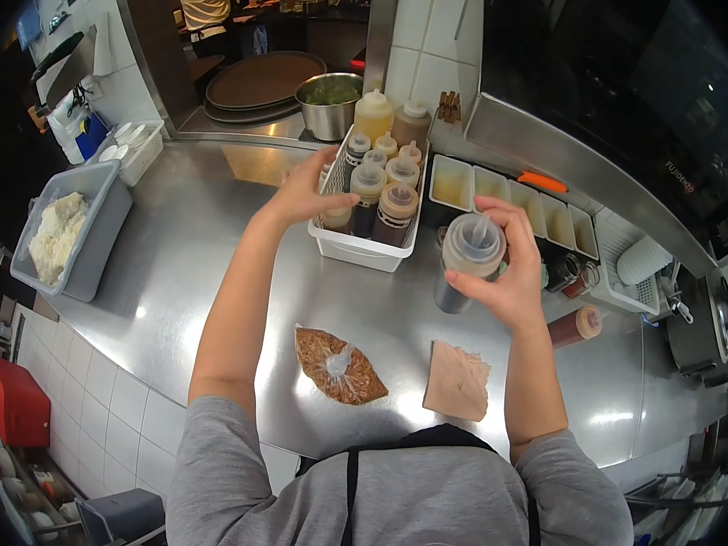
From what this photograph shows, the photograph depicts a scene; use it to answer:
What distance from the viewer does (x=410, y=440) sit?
0.874 ft

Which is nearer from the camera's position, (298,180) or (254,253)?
(254,253)

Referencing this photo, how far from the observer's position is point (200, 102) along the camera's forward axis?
0.699 meters

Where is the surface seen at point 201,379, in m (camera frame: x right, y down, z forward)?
(-0.172, 0.113, 0.245)

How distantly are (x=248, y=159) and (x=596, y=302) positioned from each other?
0.993m

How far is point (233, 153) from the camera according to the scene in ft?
2.151

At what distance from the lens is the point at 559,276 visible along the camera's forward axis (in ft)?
1.702

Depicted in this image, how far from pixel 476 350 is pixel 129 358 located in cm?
72.2

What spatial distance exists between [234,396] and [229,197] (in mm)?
542

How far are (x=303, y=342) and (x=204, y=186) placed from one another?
20.76 inches

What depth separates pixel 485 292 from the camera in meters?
0.235

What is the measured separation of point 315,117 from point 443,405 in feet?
2.190

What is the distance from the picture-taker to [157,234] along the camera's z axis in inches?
22.31

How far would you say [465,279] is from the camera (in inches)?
9.43

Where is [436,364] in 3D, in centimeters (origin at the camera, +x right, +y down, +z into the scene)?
(12.7, 15.9, 45.9)

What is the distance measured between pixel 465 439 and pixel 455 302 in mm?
181

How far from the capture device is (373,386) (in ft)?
1.358

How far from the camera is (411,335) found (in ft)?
1.768

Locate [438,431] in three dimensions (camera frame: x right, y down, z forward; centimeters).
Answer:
(8.5, 18.1, 27.5)
